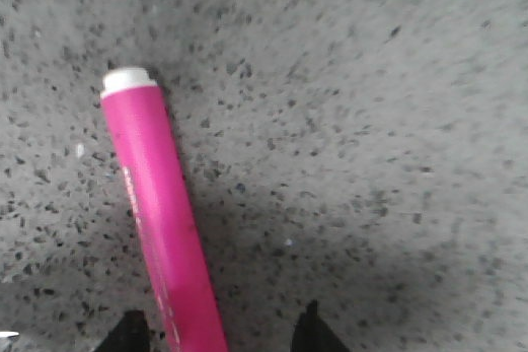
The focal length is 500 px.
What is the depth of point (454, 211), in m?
0.155
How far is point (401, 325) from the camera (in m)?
0.155
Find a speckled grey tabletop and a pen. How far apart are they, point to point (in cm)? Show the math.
Speckled grey tabletop: at (387, 135), depth ≈ 15.0 cm
Pen: at (170, 286), depth ≈ 13.3 cm
Gap across the image ≈ 7.6 cm
Depth gap = 15.0 − 13.3 = 1.7 cm
Straight-line distance = √(gap across the image² + depth gap²) = √(7.6² + 1.7²) = 7.8 cm
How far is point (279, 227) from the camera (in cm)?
14.9
